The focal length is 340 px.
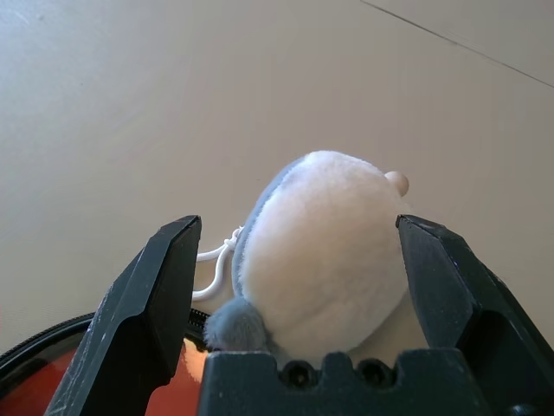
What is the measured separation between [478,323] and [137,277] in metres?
0.081

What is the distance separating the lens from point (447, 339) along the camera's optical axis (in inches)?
3.38

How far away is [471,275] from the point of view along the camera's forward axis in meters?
0.083

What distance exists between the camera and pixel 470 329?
0.078m

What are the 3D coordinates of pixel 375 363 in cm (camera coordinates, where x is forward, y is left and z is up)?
(6.2, -1.9, -2.9)

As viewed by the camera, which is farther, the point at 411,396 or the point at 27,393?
the point at 27,393

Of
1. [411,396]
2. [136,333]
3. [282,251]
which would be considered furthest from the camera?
[282,251]

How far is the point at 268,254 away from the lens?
138mm

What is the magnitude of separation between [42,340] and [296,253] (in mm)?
125

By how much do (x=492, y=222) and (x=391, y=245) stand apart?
3.65 inches

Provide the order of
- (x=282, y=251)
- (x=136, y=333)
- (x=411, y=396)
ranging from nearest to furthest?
(x=411, y=396) < (x=136, y=333) < (x=282, y=251)

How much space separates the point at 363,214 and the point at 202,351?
0.095 metres

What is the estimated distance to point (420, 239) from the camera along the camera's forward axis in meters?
0.107

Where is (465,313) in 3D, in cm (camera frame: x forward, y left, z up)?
(7.9, -4.5, -2.5)

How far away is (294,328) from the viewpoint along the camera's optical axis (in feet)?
0.450

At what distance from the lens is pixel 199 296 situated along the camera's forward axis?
180 mm

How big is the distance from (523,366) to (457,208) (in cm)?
14.9

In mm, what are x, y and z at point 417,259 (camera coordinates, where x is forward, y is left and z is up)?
(107, -46, -16)

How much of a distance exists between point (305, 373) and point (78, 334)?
0.141 metres

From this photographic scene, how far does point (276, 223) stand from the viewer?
0.466 ft

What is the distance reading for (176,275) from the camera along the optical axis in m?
0.096

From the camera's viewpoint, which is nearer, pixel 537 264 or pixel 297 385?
pixel 297 385

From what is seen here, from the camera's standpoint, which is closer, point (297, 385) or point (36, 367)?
point (297, 385)
